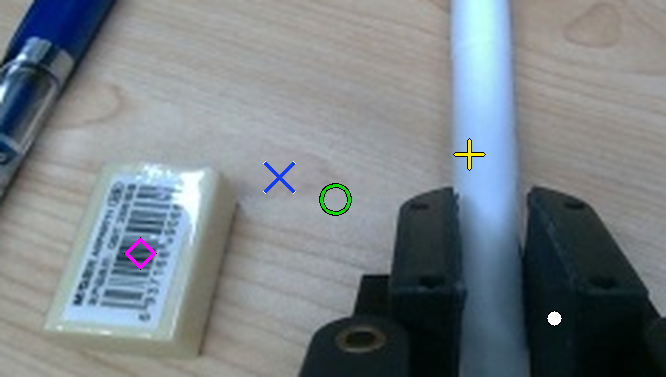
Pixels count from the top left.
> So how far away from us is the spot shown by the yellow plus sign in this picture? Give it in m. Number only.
0.097
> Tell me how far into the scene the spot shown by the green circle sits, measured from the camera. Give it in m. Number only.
0.122
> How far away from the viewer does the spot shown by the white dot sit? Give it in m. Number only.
0.074
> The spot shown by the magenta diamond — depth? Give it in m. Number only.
0.109
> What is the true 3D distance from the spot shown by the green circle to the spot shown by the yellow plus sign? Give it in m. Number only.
0.034
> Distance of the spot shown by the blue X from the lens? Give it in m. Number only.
0.127
